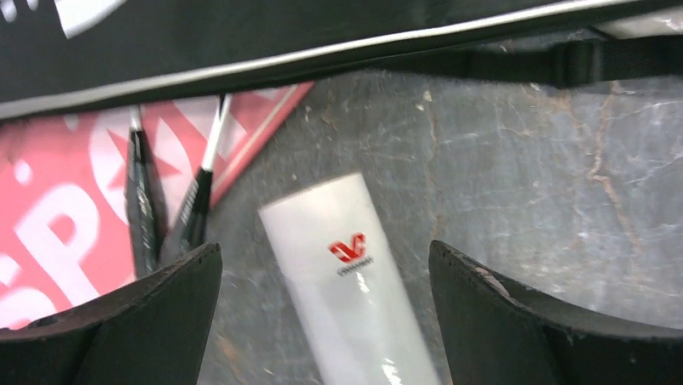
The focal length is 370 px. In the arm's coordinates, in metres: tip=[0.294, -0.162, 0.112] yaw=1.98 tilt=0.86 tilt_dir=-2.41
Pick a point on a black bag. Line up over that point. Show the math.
Black bag: at (67, 55)
Where the gripper would land: (368, 227)
Error right in the image ≈ -0.196 m
Error up in the image ≈ 0.111 m
Image right, in the arm's axes = (cos(yaw), sin(yaw)) = (cos(1.98), sin(1.98)) = (-0.398, 0.917)
Image up, in the arm's axes = (-sin(yaw), cos(yaw)) = (-0.917, -0.398)
Move = error right × image right + error up × image up = -0.196 × (-0.398, 0.917) + 0.111 × (-0.917, -0.398) = (-0.024, -0.224) m
Goal = tip + move = (0.294, -0.162) + (-0.024, -0.224) = (0.270, -0.386) m
Length of the move = √((-0.024)² + (-0.224)²) = 0.225 m
Lined up before moving (within 0.02 m)? 0.225 ≥ 0.02, so no
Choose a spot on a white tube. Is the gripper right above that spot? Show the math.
White tube: at (321, 224)
Where the gripper would land: (368, 227)
Error right in the image ≈ -0.024 m
Error up in the image ≈ 0.003 m
Image right, in the arm's axes = (cos(yaw), sin(yaw)) = (cos(1.98), sin(1.98)) = (-0.398, 0.917)
Image up, in the arm's axes = (-sin(yaw), cos(yaw)) = (-0.917, -0.398)
Move = error right × image right + error up × image up = -0.024 × (-0.398, 0.917) + 0.003 × (-0.917, -0.398) = (0.007, -0.023) m
Goal = tip + move = (0.294, -0.162) + (0.007, -0.023) = (0.301, -0.185) m
Length of the move = √(0.007² + (-0.023)²) = 0.024 m
Lined up (within 0.02 m)? 0.024 ≥ 0.02, so no
